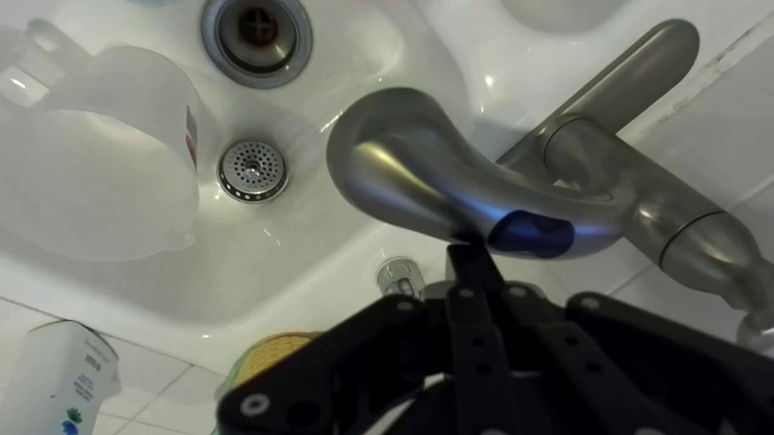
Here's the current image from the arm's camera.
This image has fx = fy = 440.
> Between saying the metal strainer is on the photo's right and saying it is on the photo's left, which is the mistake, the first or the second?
the first
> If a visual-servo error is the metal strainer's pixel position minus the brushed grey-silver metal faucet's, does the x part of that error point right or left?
left
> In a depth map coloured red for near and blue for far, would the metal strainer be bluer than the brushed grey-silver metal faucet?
yes
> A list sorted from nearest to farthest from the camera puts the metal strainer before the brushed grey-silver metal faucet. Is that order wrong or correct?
wrong
